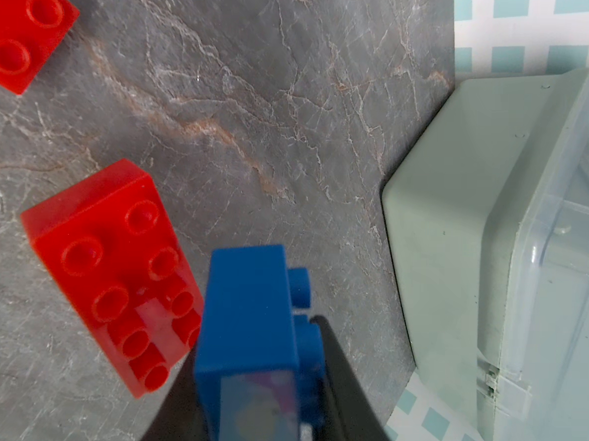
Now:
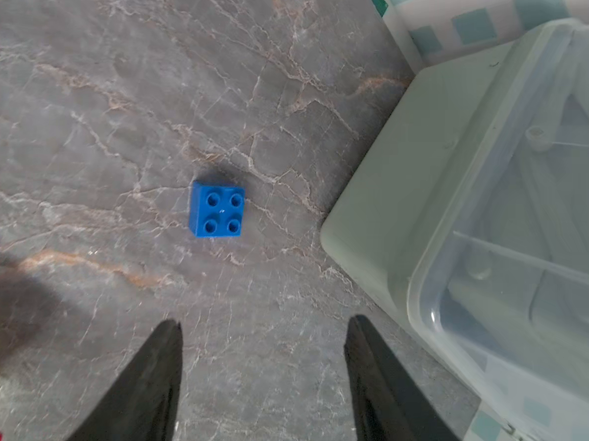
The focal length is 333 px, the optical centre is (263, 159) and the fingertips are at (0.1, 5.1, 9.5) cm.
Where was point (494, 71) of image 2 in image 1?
[548, 91]
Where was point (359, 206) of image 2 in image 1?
[427, 173]
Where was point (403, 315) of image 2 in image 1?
[506, 253]
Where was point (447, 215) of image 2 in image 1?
[544, 180]
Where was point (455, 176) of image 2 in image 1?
[542, 155]
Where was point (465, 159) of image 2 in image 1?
[548, 145]
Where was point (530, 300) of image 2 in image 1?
out of view
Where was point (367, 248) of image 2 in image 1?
[447, 204]
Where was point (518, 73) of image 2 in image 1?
[579, 94]
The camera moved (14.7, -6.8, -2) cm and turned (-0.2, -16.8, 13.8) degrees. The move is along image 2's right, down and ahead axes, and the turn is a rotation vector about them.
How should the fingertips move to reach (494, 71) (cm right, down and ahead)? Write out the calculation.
Same point in image 1: (548, 91)
Lens distortion: small
Without the rotation = (548, 91) rotated by (0.2, 16.8, -13.8) degrees = (742, -44)
Disparity in x = 742 - 494 = 248 px
Pixels from centre = 742 - 263 = 479 px
Depth = (focal length * move right - pixels from centre * move ahead) / disparity = (333 * 14.7 - 479 * (-2)) / 248 = (4895.1 - (-958)) / 248 = 5853.1 / 248 = 23.6 cm
Right of the camera: about 16.4 cm
Down from the camera: about -5.8 cm
Offset = (right, down, depth) - fingertips = (16.4, -5.8, 23.6) - (0.1, 5.1, 9.5) = (16.3, -10.9, 14.1) cm
Between the fingers? no
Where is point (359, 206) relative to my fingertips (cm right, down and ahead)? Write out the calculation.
Same point in image 1: (427, 173)
Lens distortion: small
Without the rotation = (427, 173) rotated by (0.2, 16.8, -13.8) degrees = (571, 113)
Disparity in x = 571 - 359 = 212 px
Pixels from centre = 571 - 263 = 308 px
Depth = (focal length * move right - pixels from centre * move ahead) / disparity = (333 * 14.7 - 308 * (-2)) / 212 = (4895.1 - (-616)) / 212 = 5511.1 / 212 = 26.0 cm
Right of the camera: about 7.5 cm
Down from the camera: about 3.4 cm
Offset = (right, down, depth) - fingertips = (7.5, 3.4, 26.0) - (0.1, 5.1, 9.5) = (7.4, -1.7, 16.5) cm
Between the fingers? no
